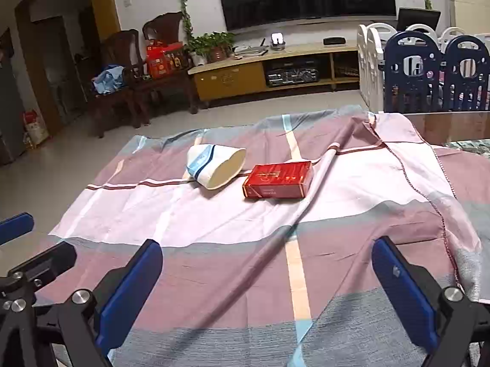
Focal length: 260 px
**Not the pixel distance, the real one: how far is the striped cloth at pixel (x=294, y=253) from the red cigarette box at pixel (x=278, y=180) in centimeters? Round it.**
11 cm

**closer to camera: the red cigarette box or the striped cloth?**
the striped cloth

**Determine the length of the red cigarette box. Report lengths in centimeters. Round it.**
9 cm

